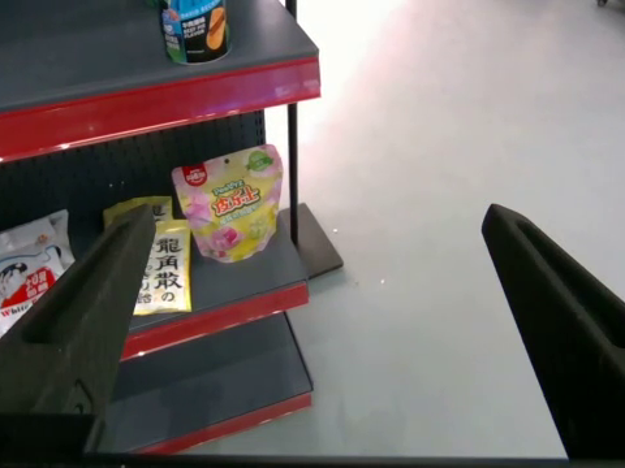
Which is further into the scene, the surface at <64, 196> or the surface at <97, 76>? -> The surface at <64, 196>.
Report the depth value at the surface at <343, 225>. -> 1.609m.
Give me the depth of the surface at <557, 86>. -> 2.280m.
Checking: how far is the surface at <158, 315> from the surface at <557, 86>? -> 2.359m.
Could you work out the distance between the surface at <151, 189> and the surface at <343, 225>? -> 0.860m.
